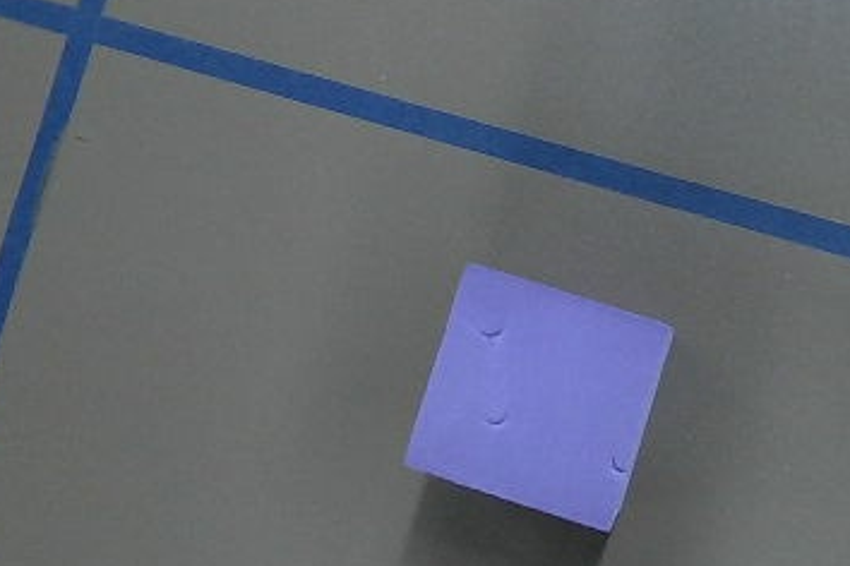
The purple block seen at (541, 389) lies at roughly 12.3in from the camera.
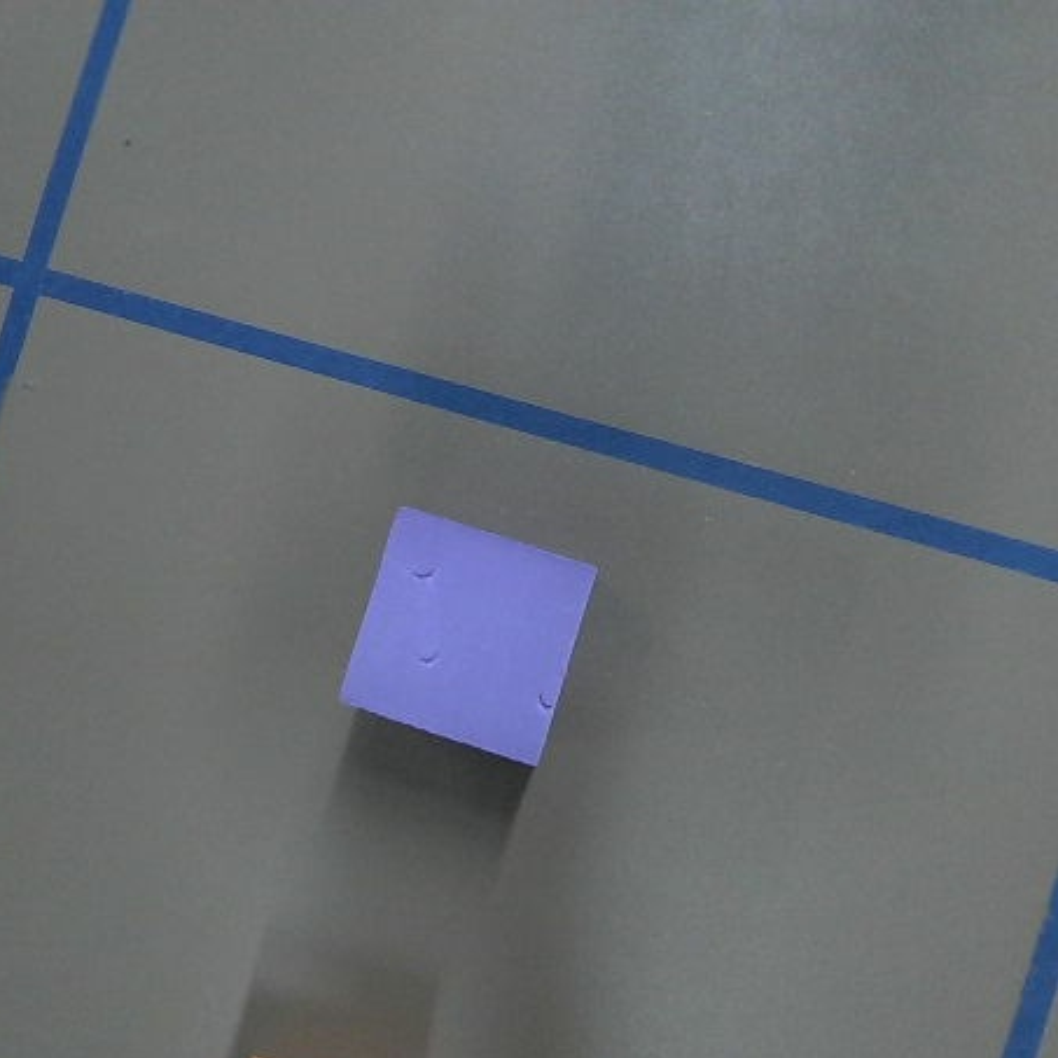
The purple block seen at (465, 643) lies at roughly 12.4in from the camera.
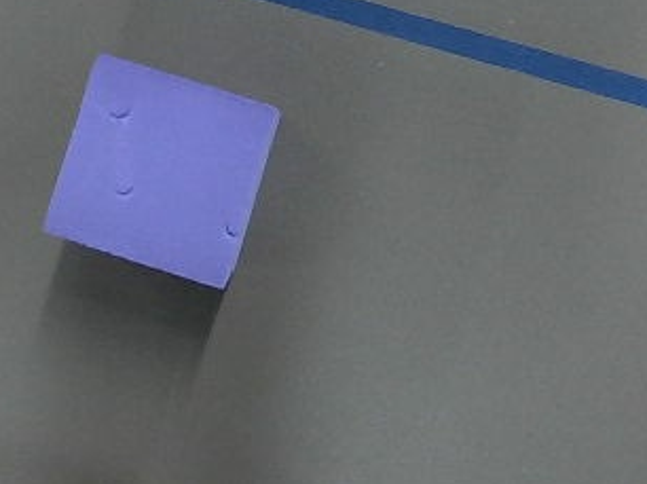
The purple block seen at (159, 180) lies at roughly 12.3in from the camera.
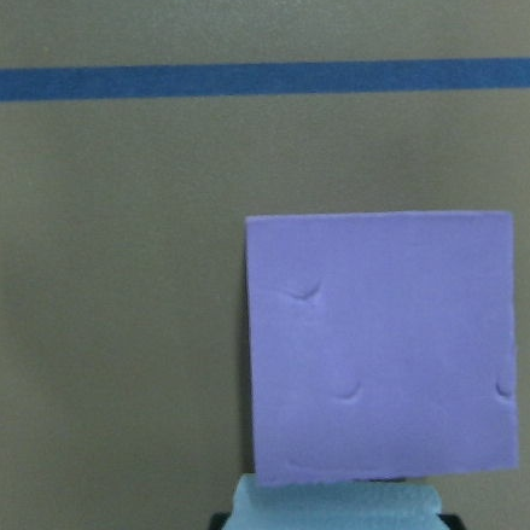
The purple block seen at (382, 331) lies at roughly 5.0in from the camera.
